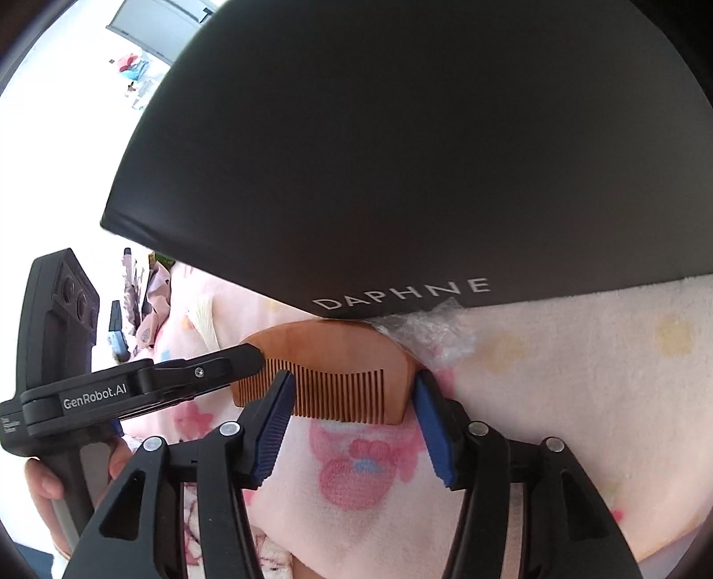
Question: which of the spot at pixel 327,401 and the spot at pixel 478,452 does the camera see from farther away
Answer: The spot at pixel 327,401.

Question: Please compute the straight-line distance between the spot at pixel 327,401 and the spot at pixel 439,530.
Answer: 7.8 cm.

Question: Report the depth difference of the spot at pixel 152,260 with respect to the spot at pixel 439,530.
Answer: 20.0 cm.

